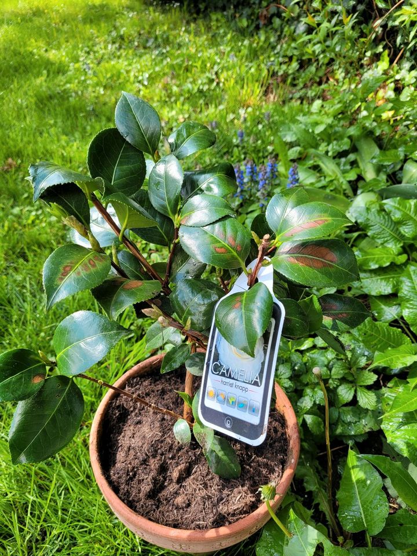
[request] Determine whether the glossy green leaf near (46,421) is wider than 1 inch. Write 1 for yes and 0 for no.
[reply] 1
[request] What is the direct line distance between the clay pot rim near (189,533) and the glossy green leaf near (46,421)? Roughly is fine.
[reply] 8 inches.
[request] Looking at the clay pot rim, how wide is it? Roughly is fine.
[reply] 8 inches.
[request] Can you estimate how long the glossy green leaf near (46,421) is? Roughly is fine.
[reply] 3 inches.
[request] depth check: the glossy green leaf near (46,421) vs the brown woody stem near (134,398), which is farther
[reply] The brown woody stem.
